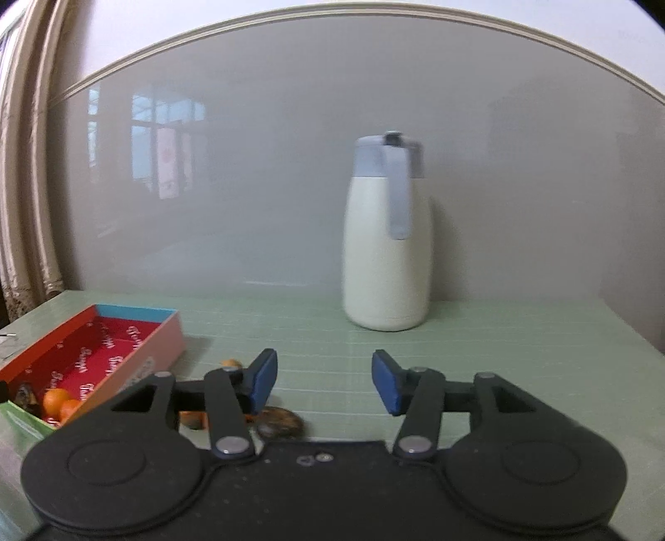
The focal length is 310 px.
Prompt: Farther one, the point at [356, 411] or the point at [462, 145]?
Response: the point at [462, 145]

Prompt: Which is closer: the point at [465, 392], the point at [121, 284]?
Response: the point at [465, 392]

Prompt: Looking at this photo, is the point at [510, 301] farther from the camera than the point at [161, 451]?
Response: yes

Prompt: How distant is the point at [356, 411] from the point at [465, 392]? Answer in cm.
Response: 22 cm

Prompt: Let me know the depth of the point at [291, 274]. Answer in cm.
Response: 57 cm

